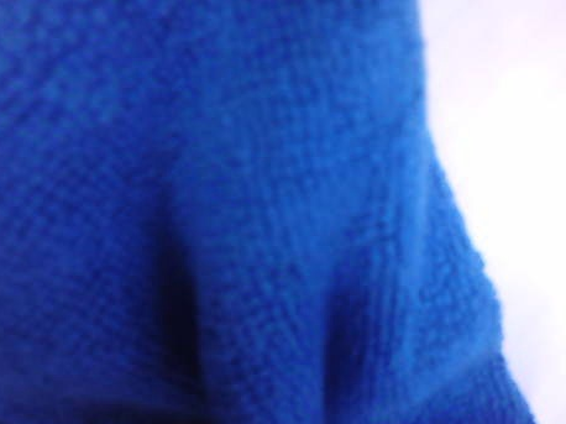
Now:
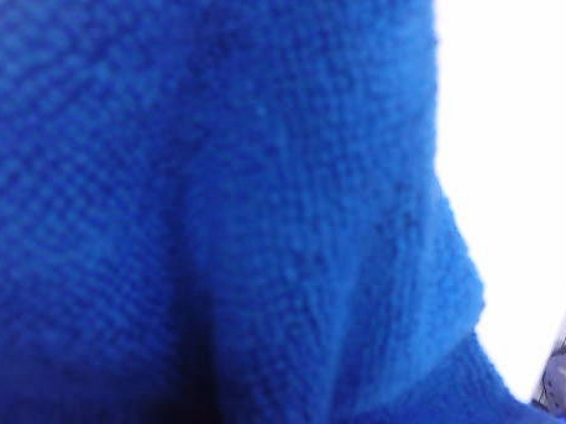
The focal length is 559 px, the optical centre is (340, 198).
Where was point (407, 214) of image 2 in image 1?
moved
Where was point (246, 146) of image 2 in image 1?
moved
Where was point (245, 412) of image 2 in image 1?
moved
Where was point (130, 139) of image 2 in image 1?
moved
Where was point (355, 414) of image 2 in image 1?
moved
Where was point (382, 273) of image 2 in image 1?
moved
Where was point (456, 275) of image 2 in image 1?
moved
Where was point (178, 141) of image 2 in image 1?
moved
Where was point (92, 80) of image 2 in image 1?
moved
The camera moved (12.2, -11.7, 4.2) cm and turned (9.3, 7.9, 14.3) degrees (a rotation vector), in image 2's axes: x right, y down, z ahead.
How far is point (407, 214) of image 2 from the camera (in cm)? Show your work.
In image 1: it moved, so can't triangulate
Estimated depth ≈ 8.0 cm
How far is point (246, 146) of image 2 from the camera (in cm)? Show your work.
In image 1: it moved, so can't triangulate
Estimated depth ≈ 7.5 cm
